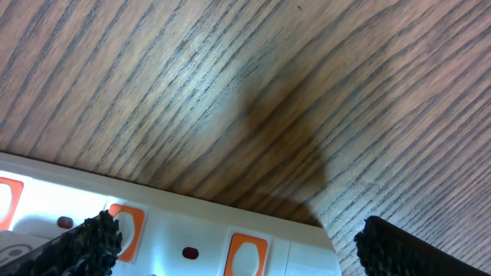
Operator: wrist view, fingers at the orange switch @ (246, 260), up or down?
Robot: Down.
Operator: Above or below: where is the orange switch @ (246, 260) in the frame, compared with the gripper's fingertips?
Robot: Below.
